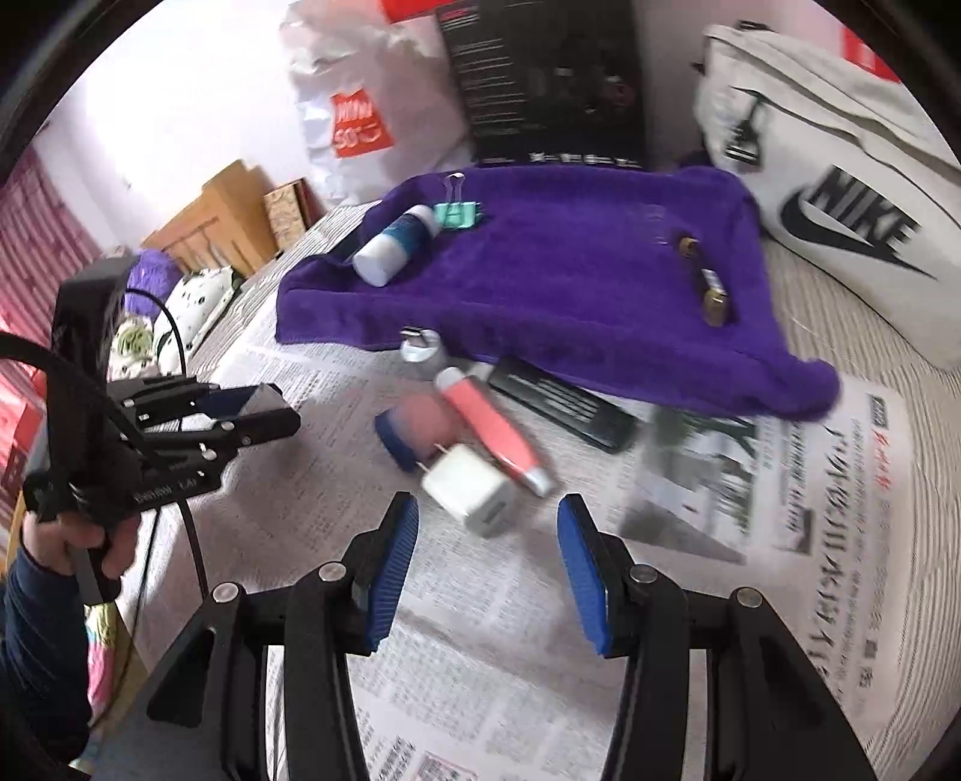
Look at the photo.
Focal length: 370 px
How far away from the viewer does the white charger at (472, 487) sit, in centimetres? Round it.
~15 centimetres
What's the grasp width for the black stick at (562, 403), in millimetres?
~21 millimetres
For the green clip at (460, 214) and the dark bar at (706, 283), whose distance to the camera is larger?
the green clip
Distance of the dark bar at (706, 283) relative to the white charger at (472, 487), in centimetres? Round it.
~17 centimetres
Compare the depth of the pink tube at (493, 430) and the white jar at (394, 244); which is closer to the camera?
the pink tube
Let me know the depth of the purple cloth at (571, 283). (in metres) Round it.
~0.23 metres
